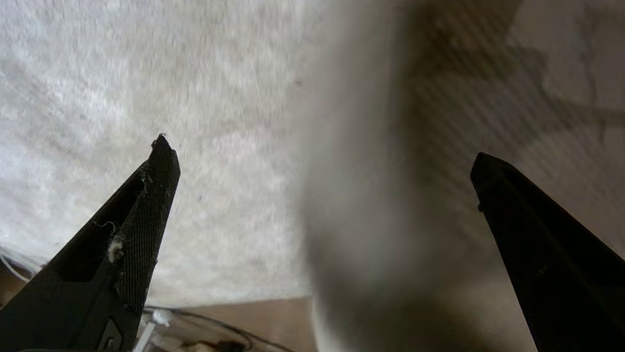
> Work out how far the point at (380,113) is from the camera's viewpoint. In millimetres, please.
256
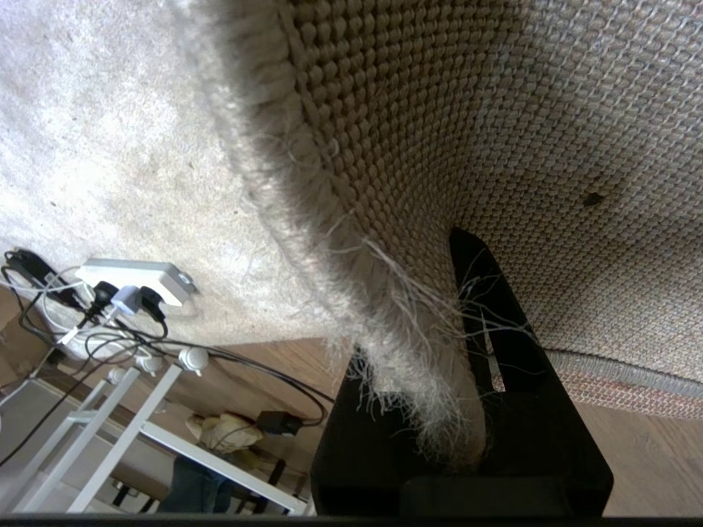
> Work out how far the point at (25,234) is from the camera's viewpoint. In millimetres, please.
761
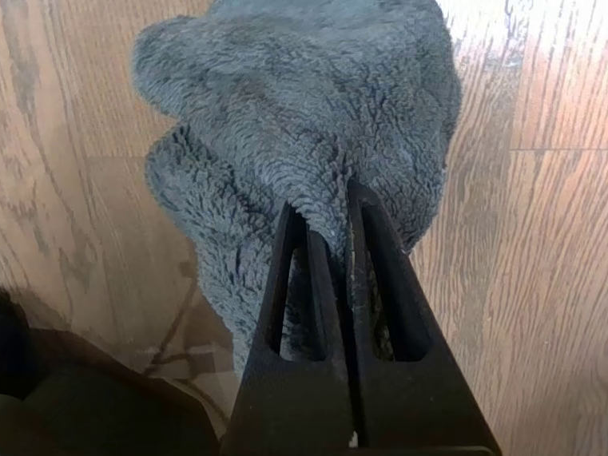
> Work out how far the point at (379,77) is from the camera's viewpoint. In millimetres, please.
149
